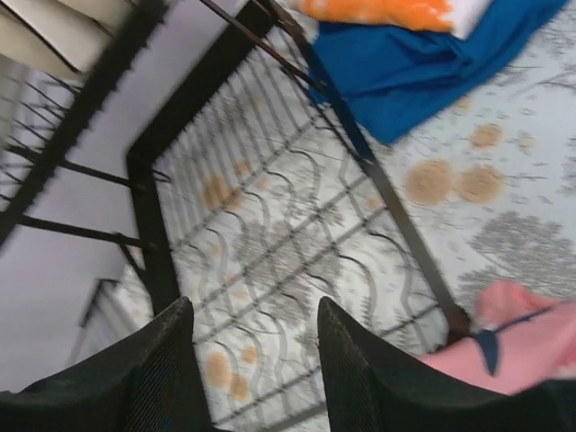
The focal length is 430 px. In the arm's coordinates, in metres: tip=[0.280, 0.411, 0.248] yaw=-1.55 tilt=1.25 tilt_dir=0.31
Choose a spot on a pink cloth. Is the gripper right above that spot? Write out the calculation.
Pink cloth: at (561, 342)
Where the gripper would land: (443, 336)
Offset right in the image ≈ 0.067 m
Offset up in the image ≈ -0.008 m
Image right, in the arm's axes = (cos(yaw), sin(yaw)) = (cos(-1.55), sin(-1.55)) = (0.021, -1.000)
Image up, in the arm's axes = (-sin(yaw), cos(yaw)) = (1.000, 0.021)
Move = offset right × image right + offset up × image up = 0.067 × (0.021, -1.000) + (-0.008) × (1.000, 0.021) = (-0.007, -0.067) m
Goal = tip + move = (0.280, 0.411) + (-0.007, -0.067) = (0.273, 0.344) m
Length of the move = √((-0.007)² + (-0.067)²) = 0.067 m
Lined up (within 0.02 m)? 0.067 ≥ 0.02, so no
